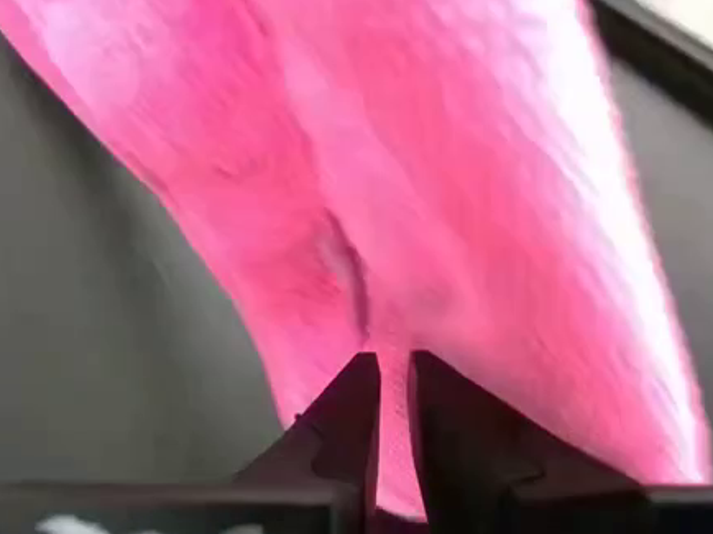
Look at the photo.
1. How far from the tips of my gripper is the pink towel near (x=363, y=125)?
The pink towel near (x=363, y=125) is 2.0 in away.
